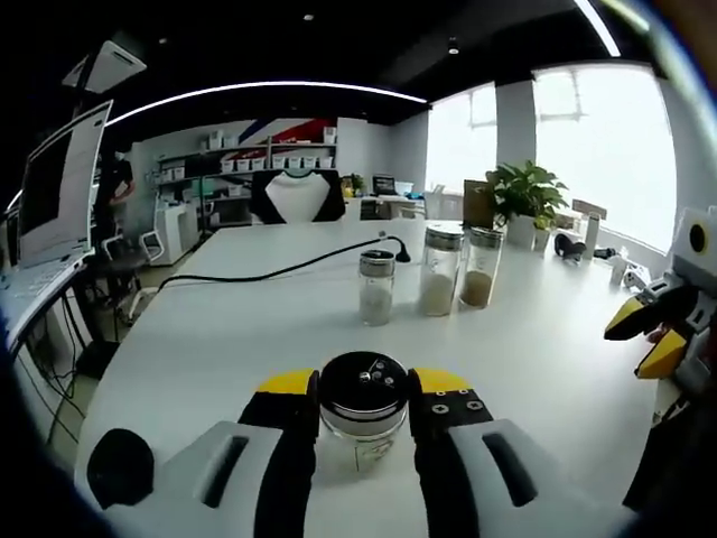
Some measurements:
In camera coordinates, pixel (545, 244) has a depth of 768 millimeters.
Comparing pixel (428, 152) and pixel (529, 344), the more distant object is pixel (428, 152).
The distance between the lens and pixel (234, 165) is 4076 millimeters.
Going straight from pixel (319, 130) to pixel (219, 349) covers 5409 millimeters.
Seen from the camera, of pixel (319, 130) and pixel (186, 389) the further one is pixel (319, 130).
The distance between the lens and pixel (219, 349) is 223 millimeters.
